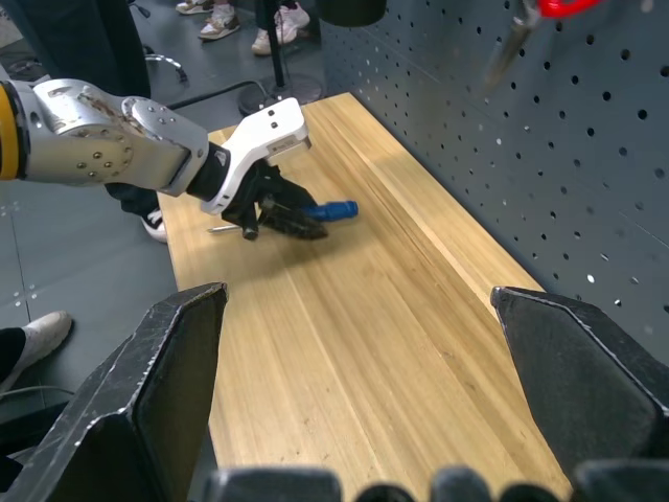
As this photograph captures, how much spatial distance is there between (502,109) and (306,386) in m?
0.269

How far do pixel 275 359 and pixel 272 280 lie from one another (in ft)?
0.258

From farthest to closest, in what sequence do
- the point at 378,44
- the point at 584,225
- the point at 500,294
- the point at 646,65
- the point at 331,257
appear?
the point at 378,44 → the point at 331,257 → the point at 584,225 → the point at 646,65 → the point at 500,294

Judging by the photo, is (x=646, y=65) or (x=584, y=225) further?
(x=584, y=225)

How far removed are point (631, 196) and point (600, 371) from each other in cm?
24.8

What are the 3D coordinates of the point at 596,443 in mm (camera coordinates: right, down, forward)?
(44, 32, 67)

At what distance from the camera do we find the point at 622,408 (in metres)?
0.062

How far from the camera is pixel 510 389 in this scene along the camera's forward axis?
11.63 inches

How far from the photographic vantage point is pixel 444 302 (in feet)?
1.140

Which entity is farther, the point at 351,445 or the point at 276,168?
the point at 276,168

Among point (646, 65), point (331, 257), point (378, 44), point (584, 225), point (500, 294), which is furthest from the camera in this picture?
point (378, 44)

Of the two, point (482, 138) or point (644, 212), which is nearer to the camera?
point (644, 212)

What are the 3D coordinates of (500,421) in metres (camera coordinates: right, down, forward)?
(0.117, 0.117, 0.280)

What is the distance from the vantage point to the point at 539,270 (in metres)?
0.358

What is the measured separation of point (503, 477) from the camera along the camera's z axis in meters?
0.257

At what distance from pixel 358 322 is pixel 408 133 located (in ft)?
0.859

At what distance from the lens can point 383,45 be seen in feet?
1.576

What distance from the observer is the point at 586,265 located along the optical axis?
12.22 inches

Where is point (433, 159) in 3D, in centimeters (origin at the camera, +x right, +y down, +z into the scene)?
(11.6, -10.1, 45.8)

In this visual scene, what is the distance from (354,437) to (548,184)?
23.8 cm

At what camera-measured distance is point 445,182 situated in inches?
17.69

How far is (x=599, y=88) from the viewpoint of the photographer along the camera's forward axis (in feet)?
0.831

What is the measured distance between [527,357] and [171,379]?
72mm
